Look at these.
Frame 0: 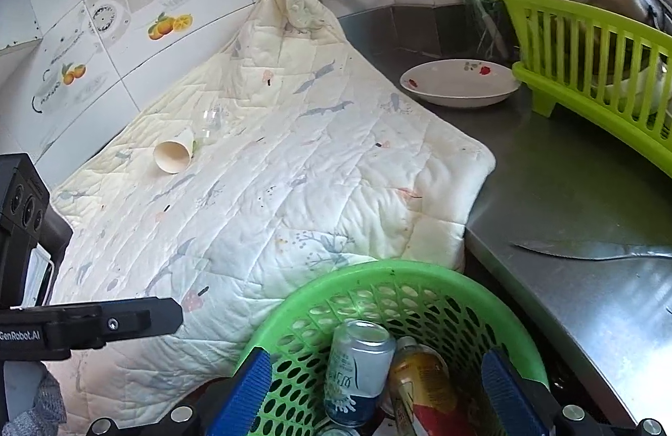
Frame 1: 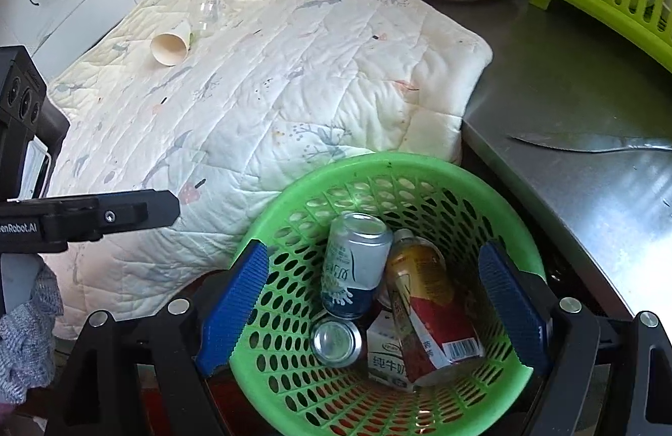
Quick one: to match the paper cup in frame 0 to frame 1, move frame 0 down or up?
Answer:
Up
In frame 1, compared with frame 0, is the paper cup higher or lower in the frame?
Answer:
Higher
